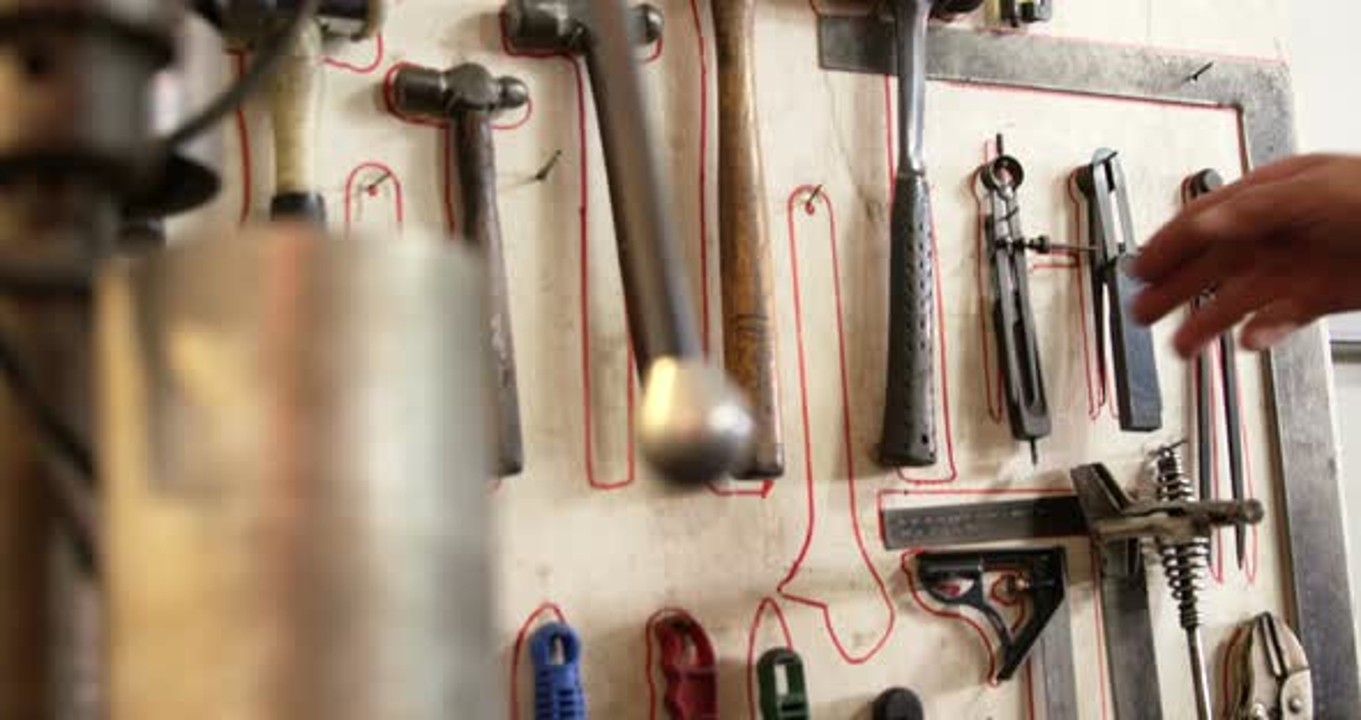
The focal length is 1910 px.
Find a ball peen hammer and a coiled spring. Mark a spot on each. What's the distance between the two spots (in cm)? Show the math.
Ball peen hammer: pixel (480, 204), depth ≈ 139.8 cm
Coiled spring: pixel (1179, 552), depth ≈ 151.3 cm
Gap in the image plane ≈ 60.4 cm
Depth gap = 151.3 - 139.8 = 11.5 cm
Straight-line distance = √(gap in the image plane² + depth gap²) = √(60.4² + 11.5²) = 61.5 cm
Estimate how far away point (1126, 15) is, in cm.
171.7
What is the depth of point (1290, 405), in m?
1.68
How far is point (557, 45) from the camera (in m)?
1.46
